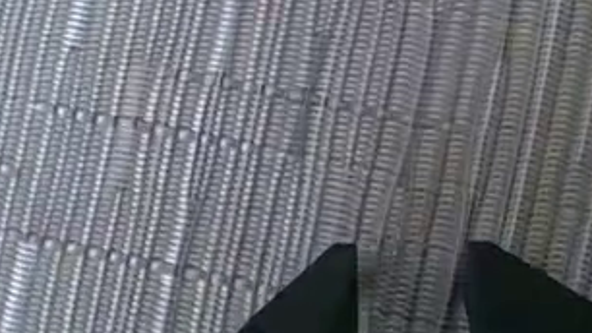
camera range to the spot at pixel column 345, row 310 (millimeters):
82
the spot at pixel column 385, row 150 vs the spot at pixel column 529, row 308 closest:
spot at pixel column 529, row 308
the spot at pixel column 335, row 167 camera range (millimeters):
105
distance from camera to the spot at pixel column 43, row 132 (millimeters):
114
